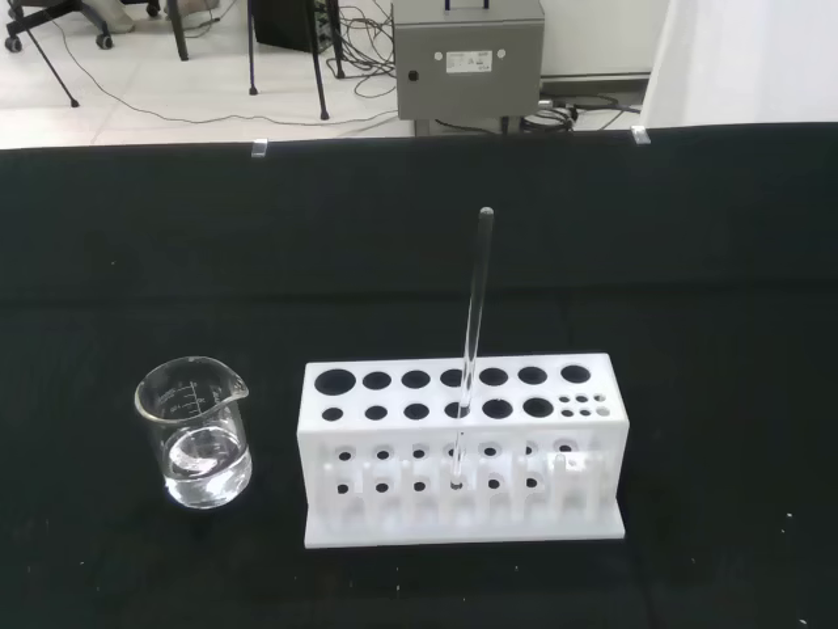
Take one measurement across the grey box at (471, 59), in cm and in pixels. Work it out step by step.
True size ≈ 43.7 cm
Edges: (396, 59), (541, 59)
Size in pixels = 541 - 396 = 145 px
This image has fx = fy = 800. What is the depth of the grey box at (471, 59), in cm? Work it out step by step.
Distance = focal length * true size / size in pixels = 800 * 43.7 / 145 = 241.1 cm
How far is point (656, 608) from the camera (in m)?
0.538
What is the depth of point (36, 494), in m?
0.620
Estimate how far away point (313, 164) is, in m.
1.018
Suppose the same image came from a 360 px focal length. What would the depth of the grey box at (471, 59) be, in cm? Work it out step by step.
Distance = focal length * true size / size in pixels = 360 * 43.7 / 145 = 108.5 cm
